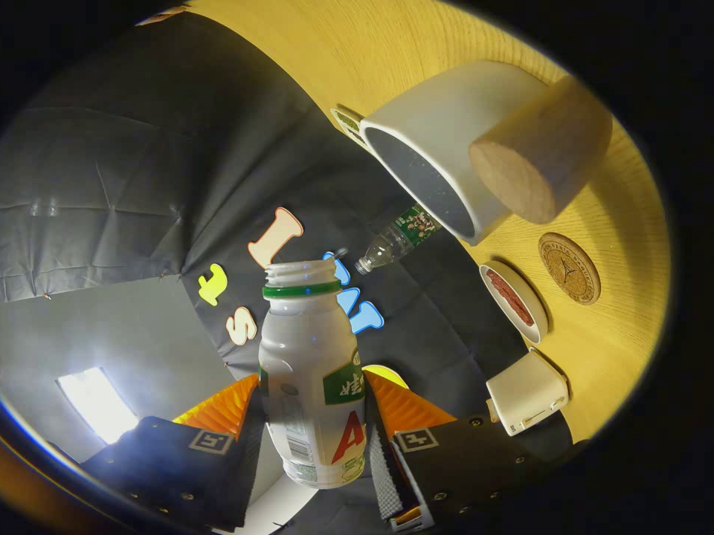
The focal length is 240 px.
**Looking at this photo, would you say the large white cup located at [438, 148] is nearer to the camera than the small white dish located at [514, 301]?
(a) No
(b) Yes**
b

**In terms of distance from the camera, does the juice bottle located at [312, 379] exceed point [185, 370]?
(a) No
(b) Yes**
a

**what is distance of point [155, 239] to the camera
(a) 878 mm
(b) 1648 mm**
a

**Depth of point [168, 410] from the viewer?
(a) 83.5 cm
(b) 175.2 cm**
a

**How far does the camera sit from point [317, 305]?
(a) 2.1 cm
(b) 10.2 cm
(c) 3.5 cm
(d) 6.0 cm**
b

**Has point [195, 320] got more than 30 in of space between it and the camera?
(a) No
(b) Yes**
b

